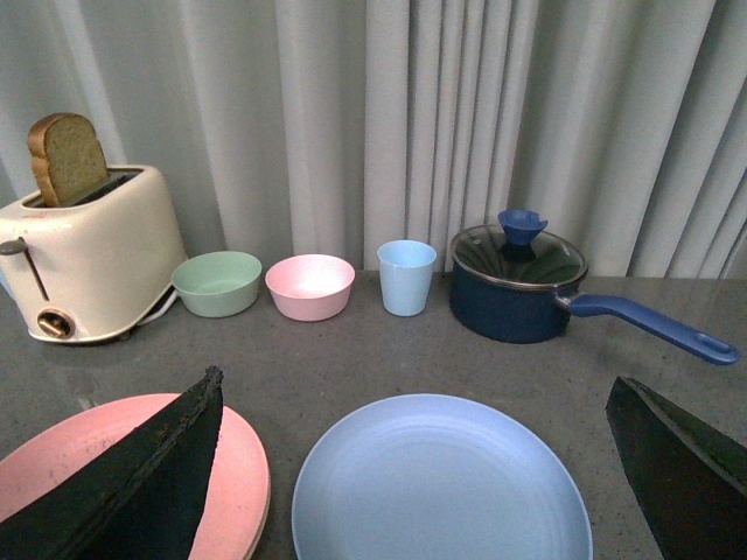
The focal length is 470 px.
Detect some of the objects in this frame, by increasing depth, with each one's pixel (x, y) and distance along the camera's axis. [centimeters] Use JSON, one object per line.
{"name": "pink plate", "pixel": [234, 518], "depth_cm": 35.3}
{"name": "light blue plate", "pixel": [421, 476], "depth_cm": 39.7}
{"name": "cream toaster", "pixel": [90, 270], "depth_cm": 50.4}
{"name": "dark blue saucepan", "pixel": [515, 281], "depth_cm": 52.2}
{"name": "bread slice", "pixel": [68, 159], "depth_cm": 54.6}
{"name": "light blue cup", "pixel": [405, 266], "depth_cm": 63.4}
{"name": "pink bowl", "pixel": [304, 287], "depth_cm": 66.0}
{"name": "green bowl", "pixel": [224, 284], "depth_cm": 67.3}

